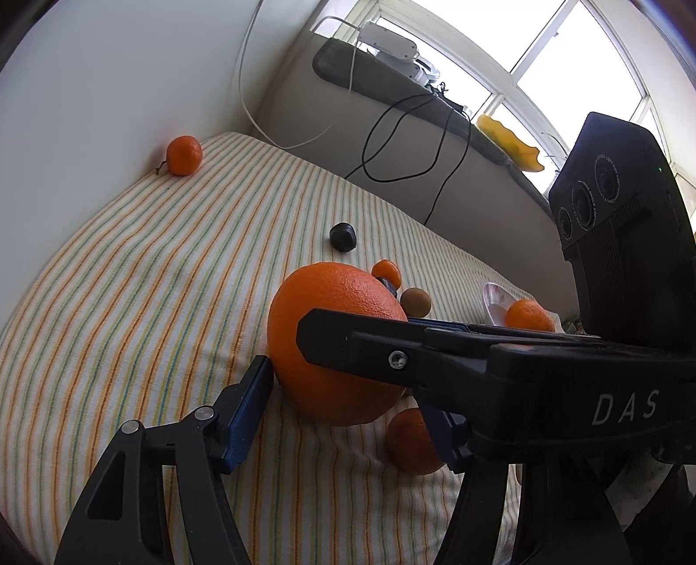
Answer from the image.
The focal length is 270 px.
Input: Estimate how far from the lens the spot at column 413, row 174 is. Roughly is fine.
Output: Approx. 479 mm.
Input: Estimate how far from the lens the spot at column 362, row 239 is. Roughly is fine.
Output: Approx. 276 mm.
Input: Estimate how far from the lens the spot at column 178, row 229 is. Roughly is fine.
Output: Approx. 159 mm.
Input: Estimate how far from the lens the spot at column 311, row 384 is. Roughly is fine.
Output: Approx. 92 mm.
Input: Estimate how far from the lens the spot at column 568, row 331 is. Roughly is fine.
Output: Approx. 780 mm.
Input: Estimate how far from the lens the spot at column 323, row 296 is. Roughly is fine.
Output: Approx. 102 mm.
